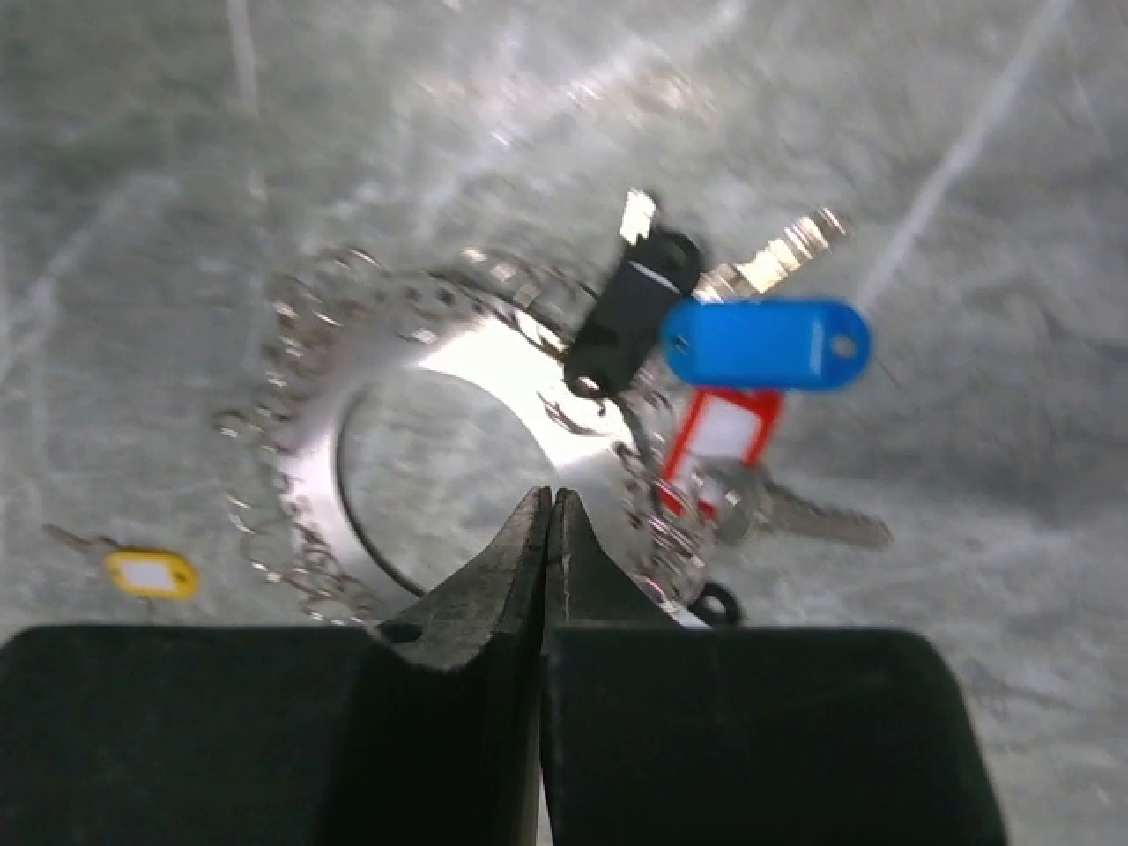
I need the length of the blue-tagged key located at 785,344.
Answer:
4.9 centimetres
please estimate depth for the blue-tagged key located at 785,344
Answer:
16.5 centimetres
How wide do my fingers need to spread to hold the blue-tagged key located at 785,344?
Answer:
2.1 centimetres
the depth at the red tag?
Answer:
18.2 centimetres
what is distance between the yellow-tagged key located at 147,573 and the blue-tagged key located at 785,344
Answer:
28.2 centimetres
